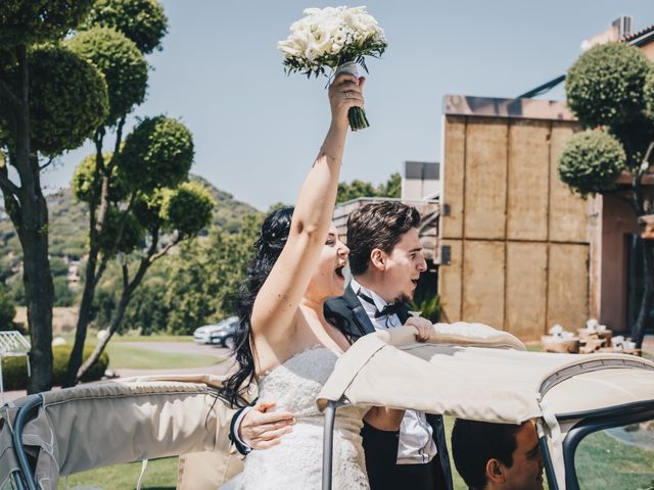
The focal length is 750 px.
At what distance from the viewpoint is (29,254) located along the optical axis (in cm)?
944

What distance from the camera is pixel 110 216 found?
54.4 ft

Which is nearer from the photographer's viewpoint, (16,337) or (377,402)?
(377,402)

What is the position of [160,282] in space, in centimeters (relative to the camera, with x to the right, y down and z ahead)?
(-1504, 338, 6781)

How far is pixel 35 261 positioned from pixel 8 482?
7.44 metres

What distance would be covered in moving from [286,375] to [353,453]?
35 cm

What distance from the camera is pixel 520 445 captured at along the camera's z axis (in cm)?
269

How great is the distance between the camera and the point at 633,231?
2039 centimetres

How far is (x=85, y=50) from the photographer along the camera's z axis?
11.9 metres

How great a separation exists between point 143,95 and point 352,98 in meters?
11.2

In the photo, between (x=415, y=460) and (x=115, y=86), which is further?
(x=115, y=86)

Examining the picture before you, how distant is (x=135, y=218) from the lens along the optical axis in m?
17.0

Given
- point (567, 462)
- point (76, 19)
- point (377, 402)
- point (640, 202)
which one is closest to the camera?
point (567, 462)

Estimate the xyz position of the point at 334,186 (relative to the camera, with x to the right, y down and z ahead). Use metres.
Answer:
(0.02, -0.19, 2.38)

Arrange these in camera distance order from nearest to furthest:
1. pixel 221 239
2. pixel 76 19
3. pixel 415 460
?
pixel 415 460 < pixel 76 19 < pixel 221 239

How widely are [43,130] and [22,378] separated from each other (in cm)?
1007

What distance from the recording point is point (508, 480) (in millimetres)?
2691

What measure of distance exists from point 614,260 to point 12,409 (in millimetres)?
20221

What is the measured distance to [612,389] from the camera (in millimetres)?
2123

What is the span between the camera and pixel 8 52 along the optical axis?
8922mm

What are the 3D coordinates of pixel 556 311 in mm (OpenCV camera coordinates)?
(6765, 1974, 22078)

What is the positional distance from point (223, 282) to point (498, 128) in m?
35.8

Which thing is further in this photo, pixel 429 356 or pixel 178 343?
pixel 178 343
